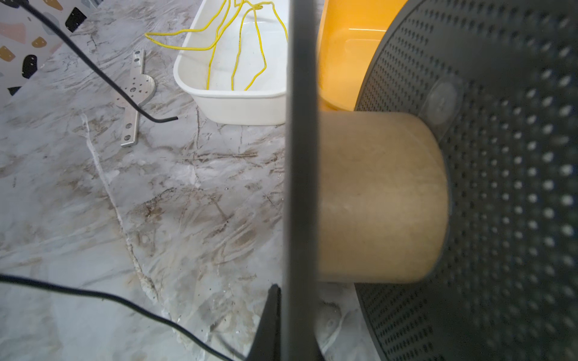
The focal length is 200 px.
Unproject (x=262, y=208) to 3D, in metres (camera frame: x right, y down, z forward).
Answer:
(-0.024, 0.032, 0.227)

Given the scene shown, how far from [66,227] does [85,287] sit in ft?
0.248

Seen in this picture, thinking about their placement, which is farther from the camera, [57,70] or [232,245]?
[57,70]

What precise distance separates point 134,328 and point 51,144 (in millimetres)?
278

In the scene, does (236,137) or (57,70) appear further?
(57,70)

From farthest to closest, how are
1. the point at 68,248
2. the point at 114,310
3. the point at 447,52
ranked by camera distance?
the point at 68,248 > the point at 114,310 > the point at 447,52

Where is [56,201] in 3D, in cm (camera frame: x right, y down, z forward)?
(-27.9, 2.7, 24.9)

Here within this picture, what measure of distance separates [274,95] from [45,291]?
11.76 inches

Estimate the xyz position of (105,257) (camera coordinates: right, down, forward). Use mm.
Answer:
(-190, 79, 216)

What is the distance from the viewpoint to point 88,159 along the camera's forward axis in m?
0.273

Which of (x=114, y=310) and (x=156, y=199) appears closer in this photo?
(x=114, y=310)

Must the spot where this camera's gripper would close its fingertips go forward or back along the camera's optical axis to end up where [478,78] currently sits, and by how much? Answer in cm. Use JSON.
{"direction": "back", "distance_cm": 2.5}

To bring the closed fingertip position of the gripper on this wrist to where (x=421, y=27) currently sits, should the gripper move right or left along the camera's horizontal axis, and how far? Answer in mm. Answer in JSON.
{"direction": "right", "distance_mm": 67}

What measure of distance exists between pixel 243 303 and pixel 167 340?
0.072 metres

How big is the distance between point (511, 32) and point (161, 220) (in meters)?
0.279

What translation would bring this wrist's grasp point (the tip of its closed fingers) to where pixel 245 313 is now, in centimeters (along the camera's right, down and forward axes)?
(-3.5, 6.6, 9.2)

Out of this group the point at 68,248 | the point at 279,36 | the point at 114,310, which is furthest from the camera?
the point at 279,36

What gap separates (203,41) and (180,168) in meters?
0.176

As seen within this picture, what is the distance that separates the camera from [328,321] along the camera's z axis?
0.588ft

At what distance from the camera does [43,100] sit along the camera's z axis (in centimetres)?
32.9

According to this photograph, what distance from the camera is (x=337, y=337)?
17.4cm

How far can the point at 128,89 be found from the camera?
1.043 ft

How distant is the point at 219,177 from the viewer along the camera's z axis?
9.76 inches

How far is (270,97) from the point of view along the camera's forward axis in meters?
0.216

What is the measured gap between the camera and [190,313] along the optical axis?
0.189 metres

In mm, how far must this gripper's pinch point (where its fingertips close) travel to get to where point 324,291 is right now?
113

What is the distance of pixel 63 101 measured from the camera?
325 mm
